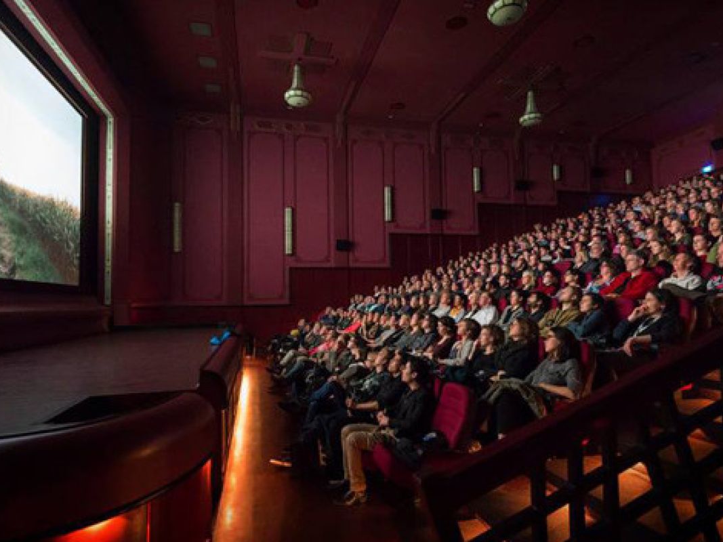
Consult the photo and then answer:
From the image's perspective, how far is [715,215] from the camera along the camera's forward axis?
4.17 metres

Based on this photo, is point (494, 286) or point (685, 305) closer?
point (685, 305)

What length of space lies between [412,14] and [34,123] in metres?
3.82

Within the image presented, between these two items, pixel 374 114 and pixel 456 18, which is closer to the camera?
pixel 456 18

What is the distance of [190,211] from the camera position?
7216mm

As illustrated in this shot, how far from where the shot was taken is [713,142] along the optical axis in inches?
332

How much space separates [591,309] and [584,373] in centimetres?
83

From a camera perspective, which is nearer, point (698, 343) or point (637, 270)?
point (698, 343)

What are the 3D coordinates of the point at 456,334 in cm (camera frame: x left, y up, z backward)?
(-71, -47, -357)

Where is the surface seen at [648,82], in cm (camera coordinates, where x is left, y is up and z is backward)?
(-422, 277, -702)

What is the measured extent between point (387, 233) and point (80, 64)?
16.9 ft

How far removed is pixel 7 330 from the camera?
9.18 feet

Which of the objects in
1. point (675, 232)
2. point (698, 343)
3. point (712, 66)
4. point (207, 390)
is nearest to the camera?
point (698, 343)

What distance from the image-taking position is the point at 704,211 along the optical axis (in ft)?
15.1

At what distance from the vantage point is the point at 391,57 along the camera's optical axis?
607 cm

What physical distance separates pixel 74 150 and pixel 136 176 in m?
1.42

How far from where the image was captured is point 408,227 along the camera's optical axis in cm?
828

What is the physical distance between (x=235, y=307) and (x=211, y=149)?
8.17ft

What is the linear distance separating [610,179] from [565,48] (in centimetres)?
428

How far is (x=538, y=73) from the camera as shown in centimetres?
649

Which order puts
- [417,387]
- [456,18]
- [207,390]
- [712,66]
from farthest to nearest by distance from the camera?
[712,66]
[456,18]
[417,387]
[207,390]

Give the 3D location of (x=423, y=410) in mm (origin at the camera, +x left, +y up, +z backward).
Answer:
(-307, -686, -2348)

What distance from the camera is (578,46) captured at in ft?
19.5
